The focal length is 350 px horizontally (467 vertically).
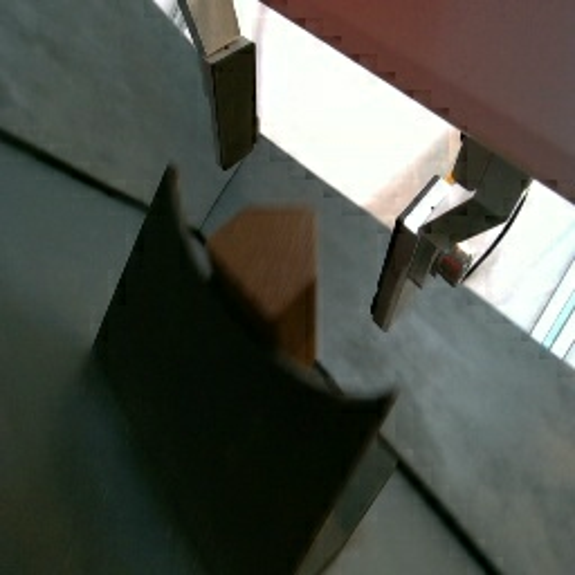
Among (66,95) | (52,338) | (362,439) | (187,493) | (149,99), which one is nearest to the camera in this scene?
(362,439)

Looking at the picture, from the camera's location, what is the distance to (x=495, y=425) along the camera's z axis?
316 mm

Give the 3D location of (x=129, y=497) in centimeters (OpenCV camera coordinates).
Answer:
(-5.2, 5.3, 11.9)

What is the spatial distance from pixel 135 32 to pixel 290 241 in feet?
1.26

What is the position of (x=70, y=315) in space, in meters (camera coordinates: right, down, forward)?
(-0.103, 0.009, 0.172)

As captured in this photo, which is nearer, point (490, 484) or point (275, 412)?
point (275, 412)

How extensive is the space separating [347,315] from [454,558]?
0.624 ft

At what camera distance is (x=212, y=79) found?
0.421 feet

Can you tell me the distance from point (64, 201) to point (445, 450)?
0.35 meters

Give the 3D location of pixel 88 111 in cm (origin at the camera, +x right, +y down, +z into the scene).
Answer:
(-18.8, -13.2, 34.1)

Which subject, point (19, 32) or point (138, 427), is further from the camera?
point (19, 32)

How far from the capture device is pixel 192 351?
5.25 inches

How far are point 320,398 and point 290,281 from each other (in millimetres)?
31

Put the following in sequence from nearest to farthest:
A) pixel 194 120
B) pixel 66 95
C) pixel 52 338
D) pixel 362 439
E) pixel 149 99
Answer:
pixel 362 439, pixel 52 338, pixel 66 95, pixel 149 99, pixel 194 120

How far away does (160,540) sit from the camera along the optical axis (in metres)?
0.11

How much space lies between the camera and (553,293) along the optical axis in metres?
0.44

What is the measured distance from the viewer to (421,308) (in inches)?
15.42

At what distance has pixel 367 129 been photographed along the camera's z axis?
2.091ft

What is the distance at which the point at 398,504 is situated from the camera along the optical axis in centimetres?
25.1

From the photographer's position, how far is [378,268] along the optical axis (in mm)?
426

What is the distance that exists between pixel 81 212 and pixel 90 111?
0.11 m

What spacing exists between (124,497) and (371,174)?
0.57m
